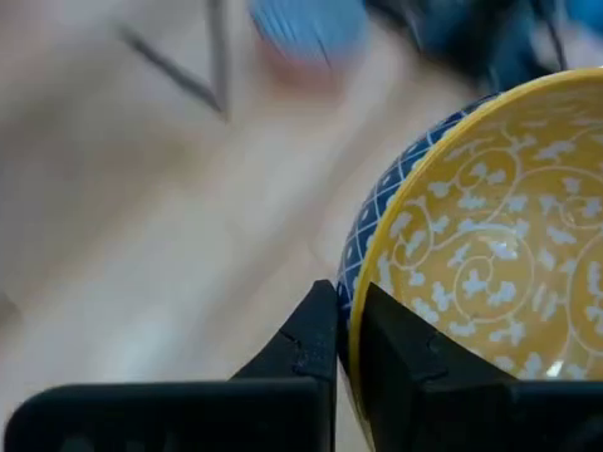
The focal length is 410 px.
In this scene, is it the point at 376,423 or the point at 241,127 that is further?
the point at 241,127

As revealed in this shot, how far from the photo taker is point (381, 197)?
99 millimetres

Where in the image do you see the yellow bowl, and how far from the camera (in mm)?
(533, 239), 134 mm

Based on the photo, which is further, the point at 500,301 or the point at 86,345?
the point at 86,345

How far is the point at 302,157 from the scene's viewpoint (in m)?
0.400

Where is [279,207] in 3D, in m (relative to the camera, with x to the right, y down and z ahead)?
(-0.020, -0.017, 0.375)

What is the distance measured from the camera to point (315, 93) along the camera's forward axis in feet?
1.427

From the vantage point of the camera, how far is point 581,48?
0.524 metres

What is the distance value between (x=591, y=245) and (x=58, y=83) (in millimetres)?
441

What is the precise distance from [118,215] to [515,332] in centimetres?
31.6

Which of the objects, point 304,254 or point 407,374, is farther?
point 304,254

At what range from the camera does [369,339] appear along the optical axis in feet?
0.271

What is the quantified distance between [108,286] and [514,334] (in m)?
0.293

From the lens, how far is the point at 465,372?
0.060 m

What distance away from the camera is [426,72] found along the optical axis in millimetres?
475

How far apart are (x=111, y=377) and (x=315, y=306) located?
0.887 ft

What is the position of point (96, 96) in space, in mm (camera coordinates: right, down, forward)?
(-196, -124, 391)

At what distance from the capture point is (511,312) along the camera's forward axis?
13.4 centimetres
